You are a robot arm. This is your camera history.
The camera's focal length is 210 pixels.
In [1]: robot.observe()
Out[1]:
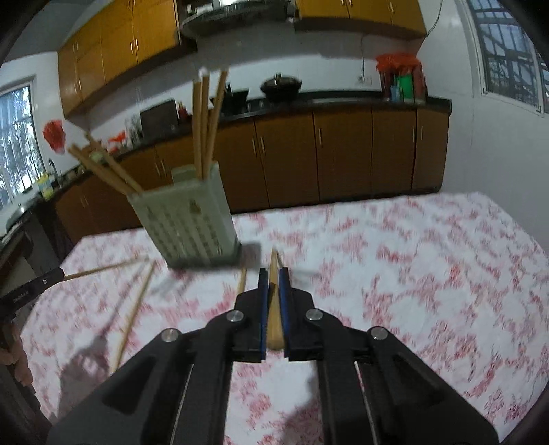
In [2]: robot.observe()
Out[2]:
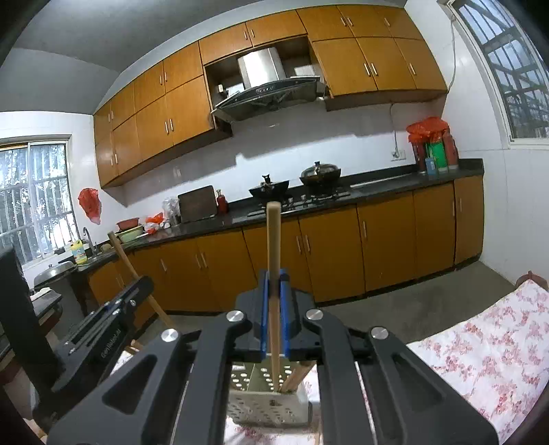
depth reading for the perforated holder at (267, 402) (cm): 18
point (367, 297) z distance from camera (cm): 139
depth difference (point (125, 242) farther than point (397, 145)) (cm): 32
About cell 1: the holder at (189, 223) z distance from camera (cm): 27
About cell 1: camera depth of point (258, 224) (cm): 40
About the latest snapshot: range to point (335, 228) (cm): 130
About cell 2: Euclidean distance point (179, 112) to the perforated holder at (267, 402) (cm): 190
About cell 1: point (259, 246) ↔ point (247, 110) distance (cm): 129
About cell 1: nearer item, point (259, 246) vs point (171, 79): point (259, 246)
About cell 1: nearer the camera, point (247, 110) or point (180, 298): point (180, 298)
